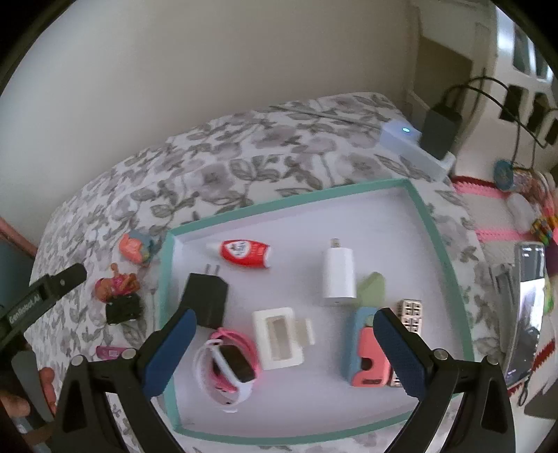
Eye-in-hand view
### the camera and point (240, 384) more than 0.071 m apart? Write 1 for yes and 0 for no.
1

